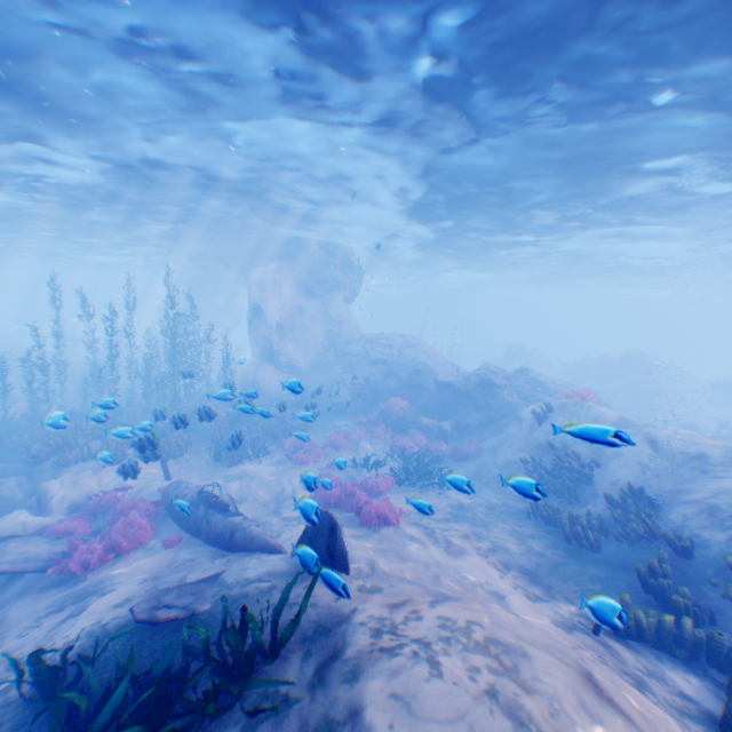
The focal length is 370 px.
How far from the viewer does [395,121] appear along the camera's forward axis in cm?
1180

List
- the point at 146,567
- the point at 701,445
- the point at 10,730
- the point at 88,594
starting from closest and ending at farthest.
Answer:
1. the point at 10,730
2. the point at 88,594
3. the point at 146,567
4. the point at 701,445

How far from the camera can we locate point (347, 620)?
4375 mm

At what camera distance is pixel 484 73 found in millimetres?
9445

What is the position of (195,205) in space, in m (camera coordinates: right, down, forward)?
(-9.87, -9.28, 21.12)

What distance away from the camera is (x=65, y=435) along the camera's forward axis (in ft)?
50.9

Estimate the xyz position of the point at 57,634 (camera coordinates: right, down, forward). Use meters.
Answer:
(-4.97, 4.32, 5.90)

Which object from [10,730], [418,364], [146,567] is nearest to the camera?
[10,730]

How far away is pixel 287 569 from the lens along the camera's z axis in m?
6.44

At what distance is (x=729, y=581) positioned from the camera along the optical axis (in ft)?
21.5

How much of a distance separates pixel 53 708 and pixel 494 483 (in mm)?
13597

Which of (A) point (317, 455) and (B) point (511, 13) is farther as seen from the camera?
(A) point (317, 455)

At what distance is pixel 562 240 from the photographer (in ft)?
88.0

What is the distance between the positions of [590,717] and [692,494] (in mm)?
8798

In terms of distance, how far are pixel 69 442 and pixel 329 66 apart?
1682cm

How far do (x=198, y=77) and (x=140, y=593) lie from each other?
12.5 metres

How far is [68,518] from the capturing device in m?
10.6

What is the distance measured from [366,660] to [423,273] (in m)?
45.5

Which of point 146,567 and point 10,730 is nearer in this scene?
point 10,730

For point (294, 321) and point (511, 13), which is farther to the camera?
point (294, 321)

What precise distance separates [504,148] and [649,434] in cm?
1106

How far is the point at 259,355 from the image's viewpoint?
29094 mm

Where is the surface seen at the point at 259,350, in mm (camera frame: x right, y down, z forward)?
(-7615, -1100, 26062)
